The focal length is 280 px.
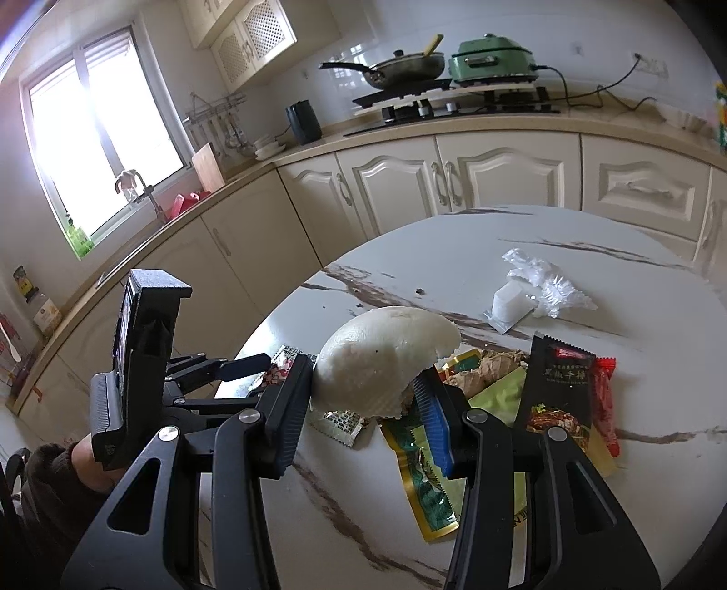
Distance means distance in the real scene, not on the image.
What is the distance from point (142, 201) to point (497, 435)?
1689 millimetres

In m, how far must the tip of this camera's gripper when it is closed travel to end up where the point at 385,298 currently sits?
0.161

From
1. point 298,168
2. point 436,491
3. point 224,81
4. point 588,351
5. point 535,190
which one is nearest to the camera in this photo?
point 436,491

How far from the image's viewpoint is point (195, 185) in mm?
1302

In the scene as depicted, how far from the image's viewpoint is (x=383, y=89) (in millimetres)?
801

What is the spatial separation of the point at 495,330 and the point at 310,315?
19.2 cm

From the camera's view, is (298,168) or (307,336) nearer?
(307,336)

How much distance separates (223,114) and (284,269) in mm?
1121

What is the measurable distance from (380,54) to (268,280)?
124.7 centimetres

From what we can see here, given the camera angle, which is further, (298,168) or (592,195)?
(298,168)

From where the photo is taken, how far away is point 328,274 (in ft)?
1.186

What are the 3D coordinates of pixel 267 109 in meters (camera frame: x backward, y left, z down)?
(-1.529, 0.627, -1.226)

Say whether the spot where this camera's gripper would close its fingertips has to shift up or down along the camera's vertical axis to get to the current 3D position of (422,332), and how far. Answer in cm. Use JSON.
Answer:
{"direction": "up", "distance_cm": 2.1}

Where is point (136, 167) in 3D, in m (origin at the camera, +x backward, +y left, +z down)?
(-1.176, 1.366, -0.751)

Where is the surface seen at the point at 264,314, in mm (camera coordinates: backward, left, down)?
(-1279, 458, 116)

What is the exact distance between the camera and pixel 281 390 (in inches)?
3.62

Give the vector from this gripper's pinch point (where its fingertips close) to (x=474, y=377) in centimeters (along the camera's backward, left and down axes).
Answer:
(-2.9, -7.0, 1.8)

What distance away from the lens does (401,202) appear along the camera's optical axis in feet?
2.975

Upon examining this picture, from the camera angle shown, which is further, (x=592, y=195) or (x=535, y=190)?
(x=535, y=190)

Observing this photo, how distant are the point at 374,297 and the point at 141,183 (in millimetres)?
1481

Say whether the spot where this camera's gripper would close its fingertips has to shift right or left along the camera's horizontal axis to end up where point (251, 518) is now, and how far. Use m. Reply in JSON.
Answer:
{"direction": "left", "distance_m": 0.024}

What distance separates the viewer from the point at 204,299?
103.7 cm

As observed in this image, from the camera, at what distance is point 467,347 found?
0.207 metres

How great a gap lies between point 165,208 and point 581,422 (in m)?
1.688

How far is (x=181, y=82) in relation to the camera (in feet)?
3.536

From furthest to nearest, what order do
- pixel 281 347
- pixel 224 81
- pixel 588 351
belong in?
1. pixel 224 81
2. pixel 281 347
3. pixel 588 351

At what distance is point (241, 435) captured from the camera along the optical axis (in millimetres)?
66
